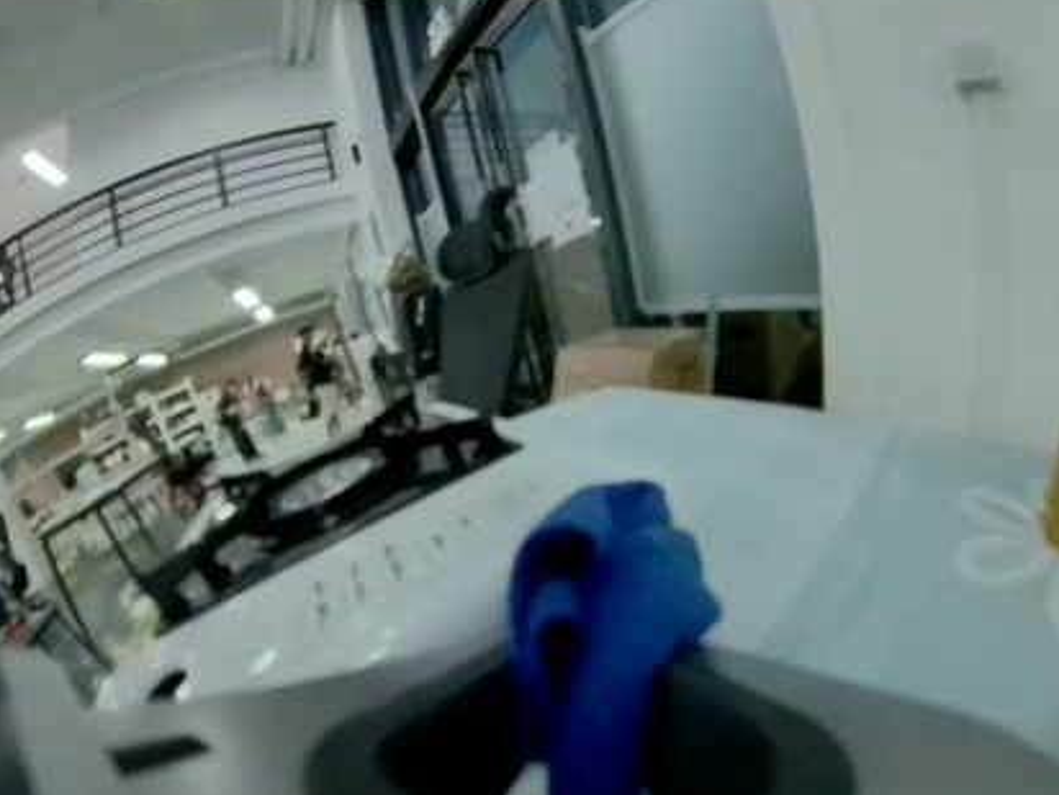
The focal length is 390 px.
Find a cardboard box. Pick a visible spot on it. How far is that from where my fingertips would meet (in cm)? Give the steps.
Where the fingertips would meet: pixel (557, 628), depth: about 10.7 cm
Cardboard box: pixel (641, 358), depth: about 109.6 cm
Ahead = object depth - fingertip depth = 109.6 - 10.7 = 98.9 cm
Right of the fingertips: about 18.0 cm
Down from the fingertips: about -30.2 cm
Straight-line distance = sqrt(ahead^2 + right^2 + down^2) = sqrt(98.9^2 + 18.0^2 + (-30.2)^2) = 105.0 cm
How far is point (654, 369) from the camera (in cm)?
108.7
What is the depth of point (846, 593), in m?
0.164
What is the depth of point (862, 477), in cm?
24.8
